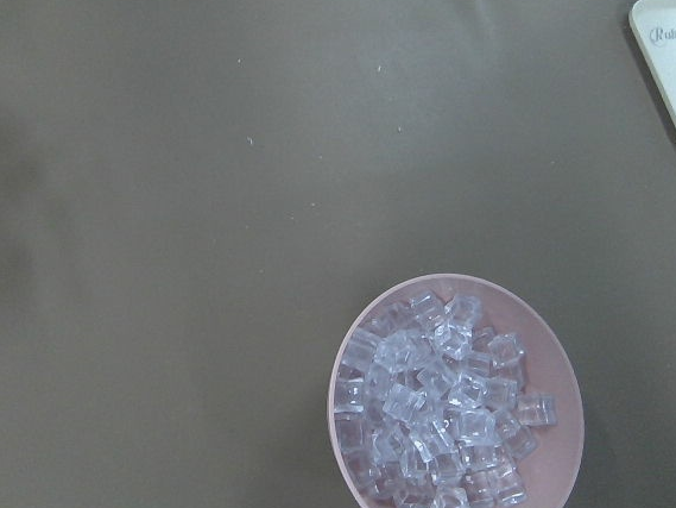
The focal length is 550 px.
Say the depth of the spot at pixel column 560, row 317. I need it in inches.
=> Approx. 22.0 in
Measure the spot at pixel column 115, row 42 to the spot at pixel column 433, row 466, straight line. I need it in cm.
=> Approx. 47.9 cm
